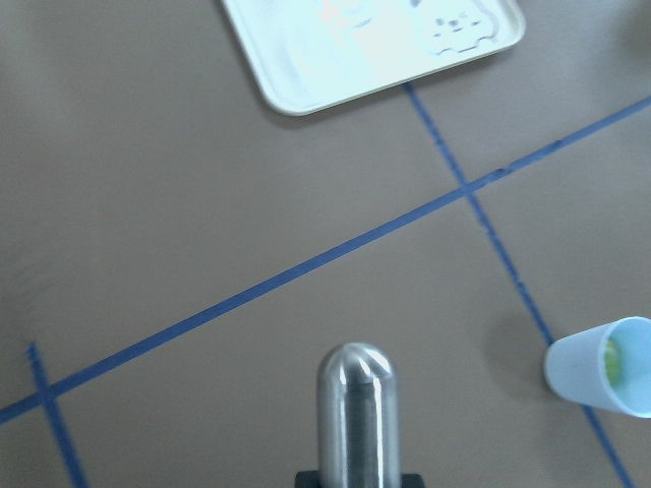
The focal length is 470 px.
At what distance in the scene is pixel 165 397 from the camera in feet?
1.220

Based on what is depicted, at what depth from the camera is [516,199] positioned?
0.489 metres

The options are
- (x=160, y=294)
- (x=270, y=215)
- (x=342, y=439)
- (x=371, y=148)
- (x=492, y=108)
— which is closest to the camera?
(x=342, y=439)

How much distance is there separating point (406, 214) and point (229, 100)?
7.91 inches

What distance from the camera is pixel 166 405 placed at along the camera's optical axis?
37.1 centimetres

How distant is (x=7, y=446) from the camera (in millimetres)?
341

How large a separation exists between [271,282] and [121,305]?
122 mm

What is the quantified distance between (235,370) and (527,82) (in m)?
0.440

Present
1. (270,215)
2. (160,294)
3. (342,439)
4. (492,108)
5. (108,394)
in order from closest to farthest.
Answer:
(342,439)
(108,394)
(160,294)
(270,215)
(492,108)

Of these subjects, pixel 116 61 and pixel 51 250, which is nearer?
pixel 51 250

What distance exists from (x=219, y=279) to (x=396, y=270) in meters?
0.161

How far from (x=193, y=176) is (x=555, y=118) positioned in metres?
0.398

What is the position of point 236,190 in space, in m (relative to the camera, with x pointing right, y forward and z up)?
(-0.081, 0.429, 0.051)

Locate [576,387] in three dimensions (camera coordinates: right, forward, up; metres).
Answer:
(0.212, 0.400, -0.120)

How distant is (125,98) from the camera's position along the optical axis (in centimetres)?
42.8

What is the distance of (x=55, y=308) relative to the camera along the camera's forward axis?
1.219ft

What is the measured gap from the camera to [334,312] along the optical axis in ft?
1.374

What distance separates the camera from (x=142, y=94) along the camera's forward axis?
0.432 m

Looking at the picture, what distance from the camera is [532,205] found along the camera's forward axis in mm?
491

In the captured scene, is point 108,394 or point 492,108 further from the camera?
point 492,108

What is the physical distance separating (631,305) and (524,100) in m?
0.246

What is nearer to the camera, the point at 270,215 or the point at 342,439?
the point at 342,439

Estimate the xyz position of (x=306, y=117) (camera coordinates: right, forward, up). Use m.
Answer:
(-0.019, 0.462, 0.127)
